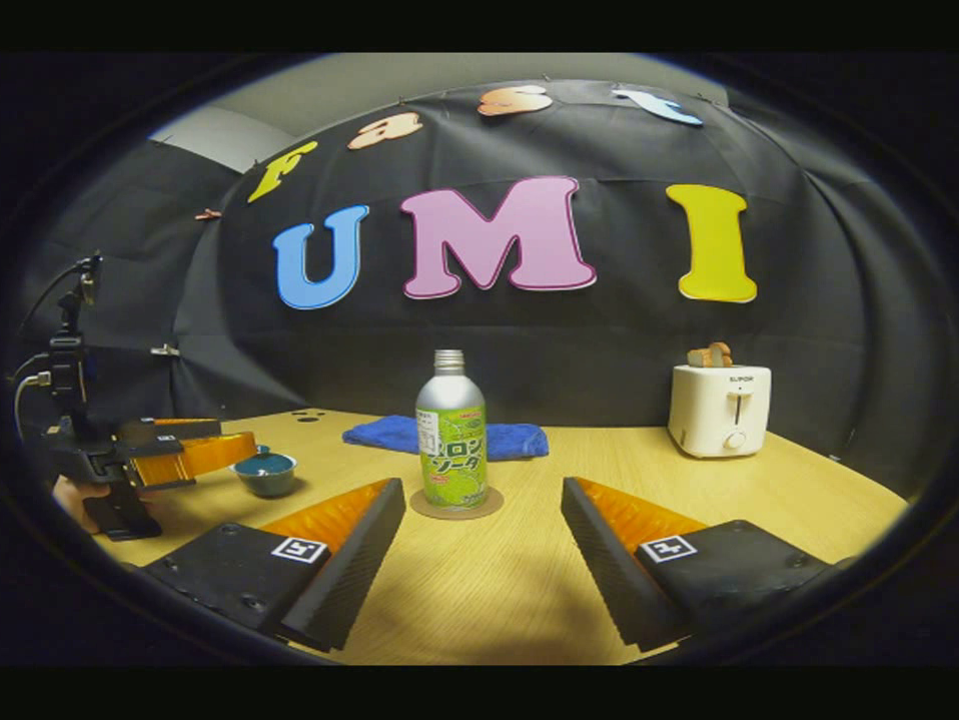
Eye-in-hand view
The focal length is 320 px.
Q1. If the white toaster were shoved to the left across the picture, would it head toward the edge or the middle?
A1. the middle

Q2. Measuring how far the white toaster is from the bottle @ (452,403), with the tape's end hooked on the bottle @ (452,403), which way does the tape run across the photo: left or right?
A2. right

